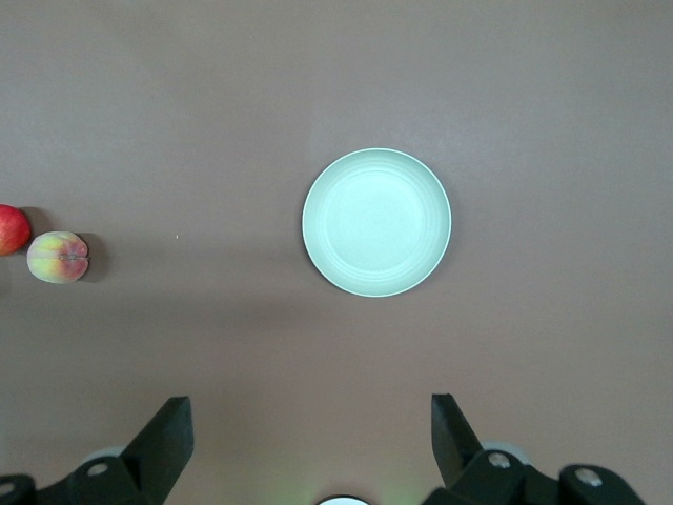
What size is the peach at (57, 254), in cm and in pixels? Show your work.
Real span ≈ 7.6 cm
Edge pixels: (57, 231), (57, 283)
Span in the image = 283 − 231 = 52 px
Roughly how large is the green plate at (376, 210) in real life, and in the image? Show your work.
Real span ≈ 22.3 cm
Edge pixels: (376, 148), (376, 296)
Span in the image = 296 − 148 = 148 px
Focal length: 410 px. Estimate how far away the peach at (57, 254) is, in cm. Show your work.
Depth = focal length × real span / span in the image = 410 × 7.6 / 52 = 59.9 cm
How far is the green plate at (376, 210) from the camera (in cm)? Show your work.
Depth = focal length × real span / span in the image = 410 × 22.3 / 148 = 61.8 cm
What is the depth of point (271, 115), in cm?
61.2
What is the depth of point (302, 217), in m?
0.633
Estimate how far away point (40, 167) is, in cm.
63.4
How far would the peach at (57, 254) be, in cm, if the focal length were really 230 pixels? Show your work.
Depth = focal length × real span / span in the image = 230 × 7.6 / 52 = 33.6 cm
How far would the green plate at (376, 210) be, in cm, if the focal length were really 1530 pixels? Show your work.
Depth = focal length × real span / span in the image = 1530 × 22.3 / 148 = 230.5 cm
